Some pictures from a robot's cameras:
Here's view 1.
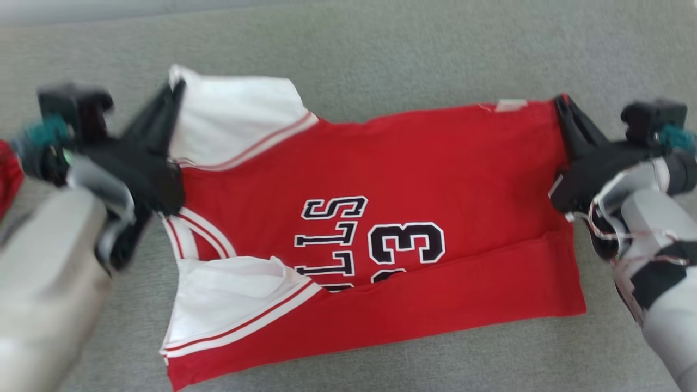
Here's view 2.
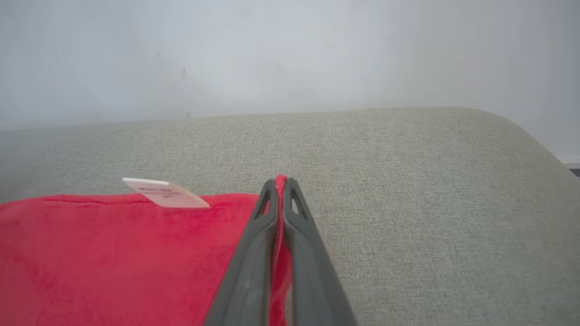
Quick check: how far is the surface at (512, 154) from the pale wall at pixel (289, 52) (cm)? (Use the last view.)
33.7
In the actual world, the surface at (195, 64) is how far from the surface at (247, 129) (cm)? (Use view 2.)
22.4
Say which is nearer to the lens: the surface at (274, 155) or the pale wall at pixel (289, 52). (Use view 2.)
surface at (274, 155)
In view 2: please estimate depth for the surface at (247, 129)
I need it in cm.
27.9
